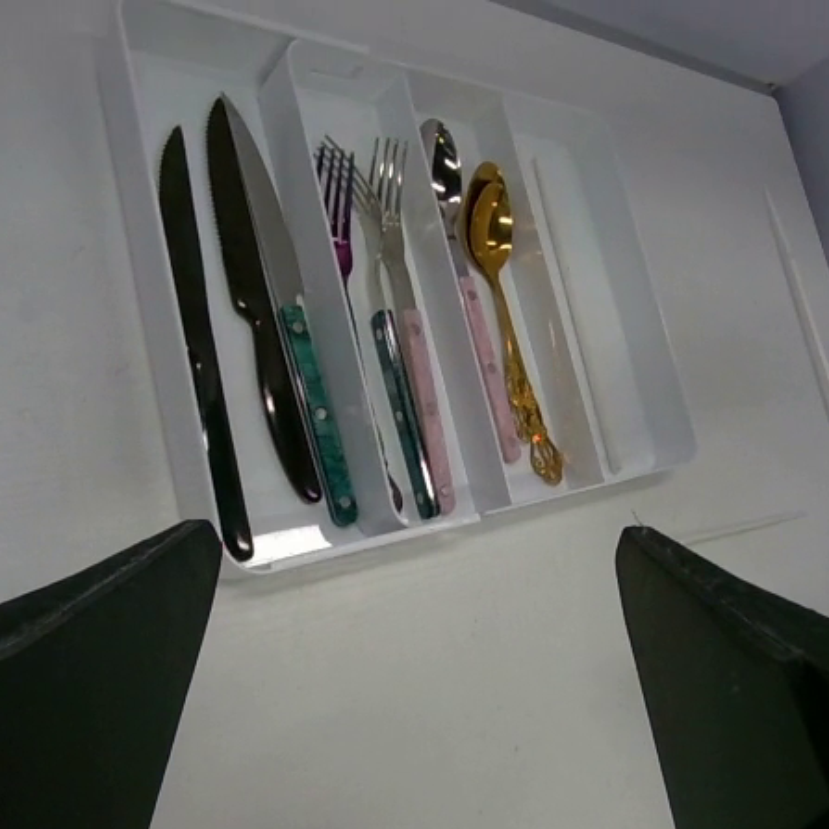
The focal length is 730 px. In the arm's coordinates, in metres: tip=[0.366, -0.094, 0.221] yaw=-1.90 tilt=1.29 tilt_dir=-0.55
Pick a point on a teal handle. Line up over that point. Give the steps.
Teal handle: pixel (327, 436)
Spot straight below the gripper: (148, 621)
Offset right in the image ≈ 0.071 m
Offset up in the image ≈ 0.094 m
Image right, in the arm's axes = (cos(yaw), sin(yaw)) = (cos(-1.90), sin(-1.90)) = (-0.323, -0.946)
Image up, in the arm's axes = (-sin(yaw), cos(yaw)) = (0.946, -0.323)
Move = offset right × image right + offset up × image up = 0.071 × (-0.323, -0.946) + 0.094 × (0.946, -0.323) = (0.066, -0.098) m
New position = tip + move = (0.366, -0.094) + (0.066, -0.098) = (0.432, -0.192) m
Length of the move = √(0.066² + (-0.098)²) = 0.118 m
Lined up before the move (within 0.02 m)? 0.118 ≥ 0.02, so no
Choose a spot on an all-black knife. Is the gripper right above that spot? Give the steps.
All-black knife: pixel (178, 214)
Spot straight below the gripper: (148, 621)
Offset right in the image ≈ -0.014 m (measured in the arm's xy plane; from this camera angle, the point appears right of the landing spot)
Offset up in the image ≈ 0.191 m
Image right, in the arm's axes = (cos(yaw), sin(yaw)) = (cos(-1.90), sin(-1.90)) = (-0.323, -0.946)
Image up, in the arm's axes = (-sin(yaw), cos(yaw)) = (0.946, -0.323)
Move = offset right × image right + offset up × image up = -0.014 × (-0.323, -0.946) + 0.191 × (0.946, -0.323) = (0.185, -0.048) m
New position = tip + move = (0.366, -0.094) + (0.185, -0.048) = (0.551, -0.142) m
Length of the move = √(0.185² + (-0.048)²) = 0.191 m
Lined up (within 0.02 m)? 0.191 ≥ 0.02, so no
